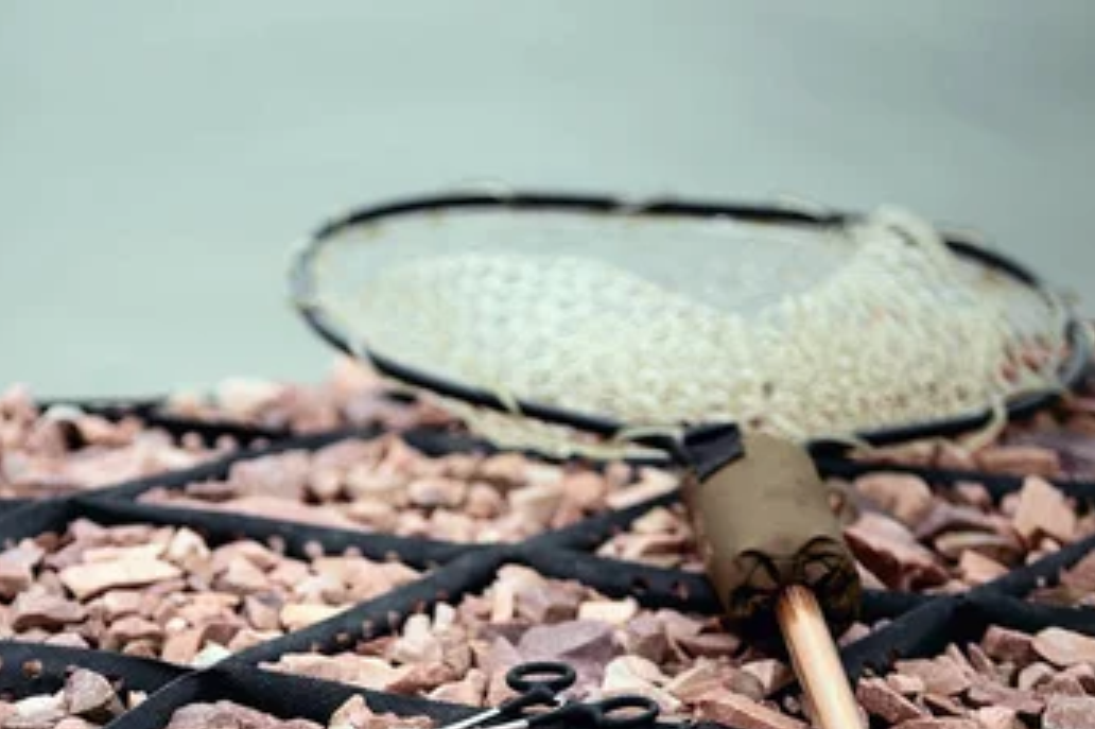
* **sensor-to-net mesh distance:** 8 ft
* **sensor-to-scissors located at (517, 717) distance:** 6 ft
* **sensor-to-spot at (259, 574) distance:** 7 ft
